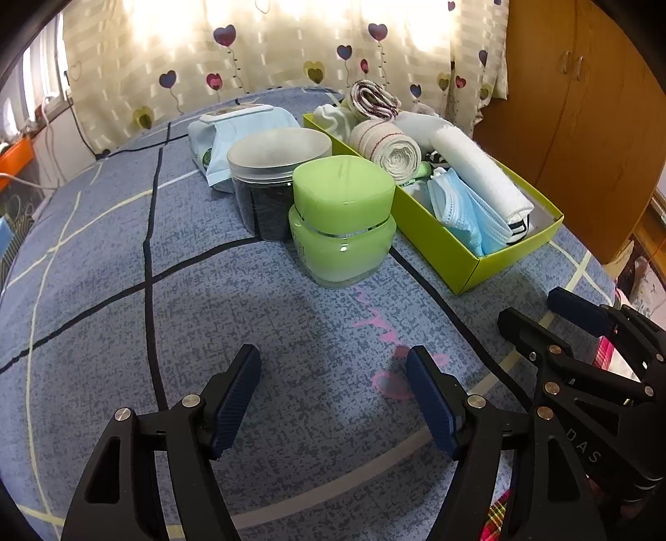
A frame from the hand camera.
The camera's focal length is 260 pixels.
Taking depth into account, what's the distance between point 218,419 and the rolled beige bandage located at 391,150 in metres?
About 0.194 m apart.
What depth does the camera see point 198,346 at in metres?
0.121 m, roughly.
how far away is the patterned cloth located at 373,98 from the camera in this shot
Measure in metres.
I'd estimate 0.198 m.
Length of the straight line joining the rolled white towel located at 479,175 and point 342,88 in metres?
I'd say 0.606 m.
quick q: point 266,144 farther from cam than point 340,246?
Yes
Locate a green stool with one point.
I can't find the green stool in this picture.
